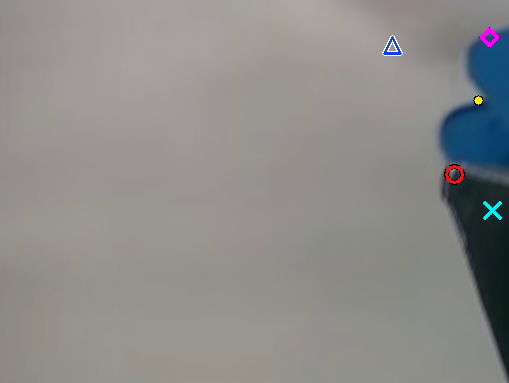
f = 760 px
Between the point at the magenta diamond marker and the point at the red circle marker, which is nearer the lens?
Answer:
point at the red circle marker
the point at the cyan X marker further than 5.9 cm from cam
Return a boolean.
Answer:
True
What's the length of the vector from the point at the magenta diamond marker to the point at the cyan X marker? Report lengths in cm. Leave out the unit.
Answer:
18.5
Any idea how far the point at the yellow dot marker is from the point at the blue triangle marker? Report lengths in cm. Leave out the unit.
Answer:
4.1
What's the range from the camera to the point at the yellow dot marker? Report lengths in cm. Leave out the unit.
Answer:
29.3
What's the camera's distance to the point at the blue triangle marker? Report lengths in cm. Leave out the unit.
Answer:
31.0
